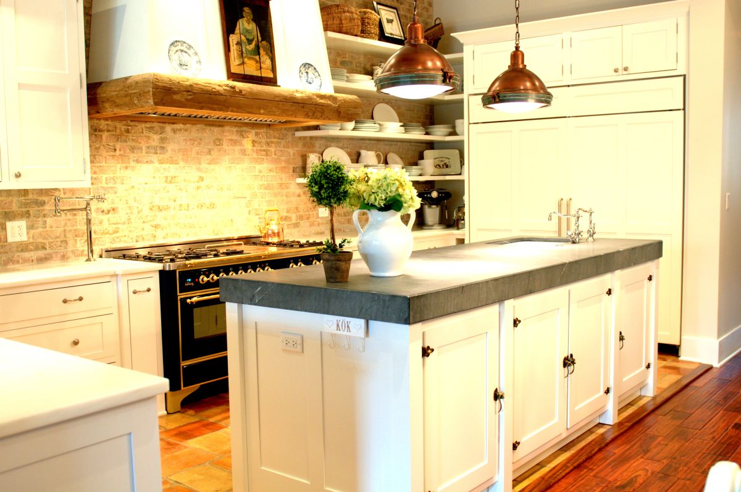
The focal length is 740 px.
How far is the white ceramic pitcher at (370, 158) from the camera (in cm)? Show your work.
Opposite edges: (358, 157), (382, 160)
True span ≈ 21.1 cm
Span in pixels = √((382 - 358)² + (160 - 157)²) = 24 px
Distance = focal length · true span / span in pixels = 740 · 21.1 / 24 = 650.6 cm
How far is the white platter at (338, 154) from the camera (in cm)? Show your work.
Opposite edges: (322, 155), (351, 162)
True span ≈ 25.7 cm
Span in pixels = √((351 - 322)² + (162 - 155)²) = 30 px
Distance = focal length · true span / span in pixels = 740 · 25.7 / 30 = 633.9 cm
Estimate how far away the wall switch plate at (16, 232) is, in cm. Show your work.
Opposite edges: (17, 220), (17, 242)
True span ≈ 12.1 cm
Span in pixels = 242 - 220 = 22 px
Distance = focal length · true span / span in pixels = 740 · 12.1 / 22 = 407.0 cm
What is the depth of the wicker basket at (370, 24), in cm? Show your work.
Opposite edges: (368, 9), (369, 39)
True span ≈ 25.2 cm
Span in pixels = √((369 - 368)² + (39 - 9)²) = 30 px
Distance = focal length · true span / span in pixels = 740 · 25.2 / 30 = 621.6 cm
